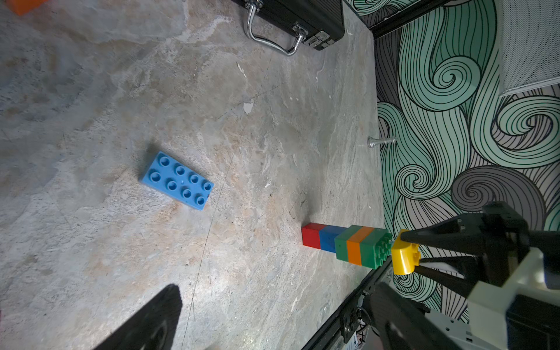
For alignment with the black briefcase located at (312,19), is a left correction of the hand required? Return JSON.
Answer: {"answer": false}
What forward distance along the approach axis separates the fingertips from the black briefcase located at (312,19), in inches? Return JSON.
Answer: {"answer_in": 13.0}
